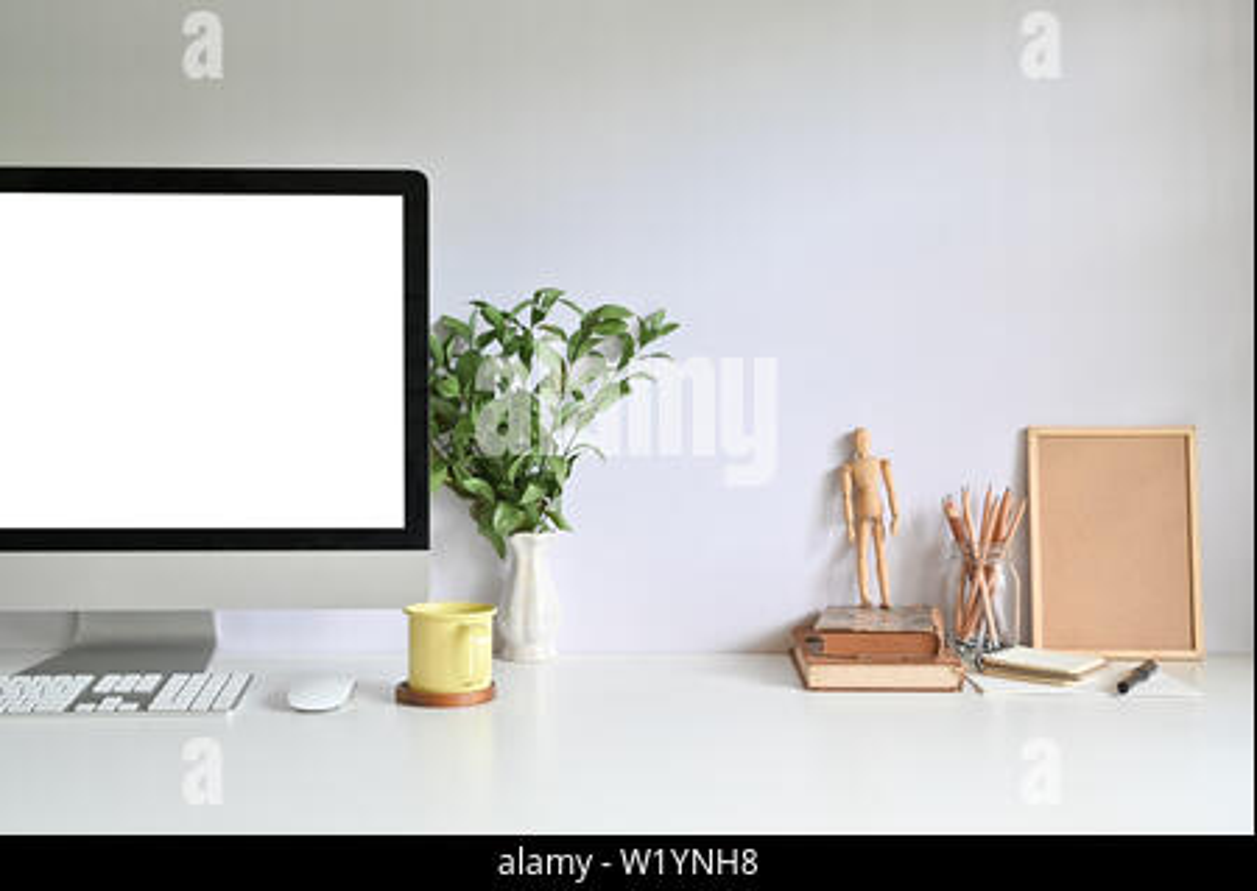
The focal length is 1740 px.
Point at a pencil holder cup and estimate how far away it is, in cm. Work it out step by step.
Position in the image: (984, 601)
Edges: (979, 554), (990, 652)
Span in the image = √((990 - 979)² + (652 - 554)²) = 99 px
Physical span ≈ 10.6 cm
Distance = focal length · physical span / span in the image = 1740 · 10.6 / 99 = 186.3 cm
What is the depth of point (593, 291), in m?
1.932
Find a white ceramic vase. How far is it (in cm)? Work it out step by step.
Position in the image: (529, 601)
Edges: (526, 660), (532, 534)
Span in the image = √((532 - 526)² + (660 - 534)²) = 126 px
Physical span ≈ 13.5 cm
Distance = focal length · physical span / span in the image = 1740 · 13.5 / 126 = 186.4 cm
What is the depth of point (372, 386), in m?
1.737
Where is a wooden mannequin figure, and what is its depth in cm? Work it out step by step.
Position in the image: (870, 512)
Edges: (861, 428), (884, 607)
Span in the image = √((884 - 861)² + (607 - 428)²) = 180 px
Physical span ≈ 19.7 cm
Distance = focal length · physical span / span in the image = 1740 · 19.7 / 180 = 190.4 cm
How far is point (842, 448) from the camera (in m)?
1.928
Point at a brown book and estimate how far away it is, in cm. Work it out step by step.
Position in the image: (881, 674)
Edges: (794, 666), (962, 677)
Span in the image = √((962 - 794)² + (677 - 666)²) = 168 px
Physical span ≈ 16.7 cm
Distance = focal length · physical span / span in the image = 1740 · 16.7 / 168 = 173.0 cm
